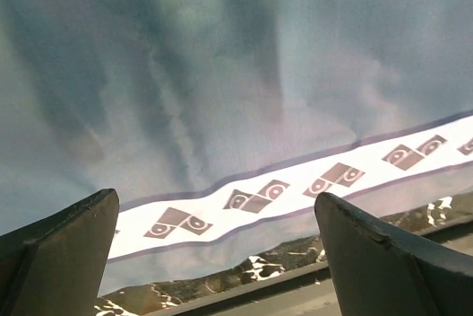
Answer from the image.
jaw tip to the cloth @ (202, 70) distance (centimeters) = 5
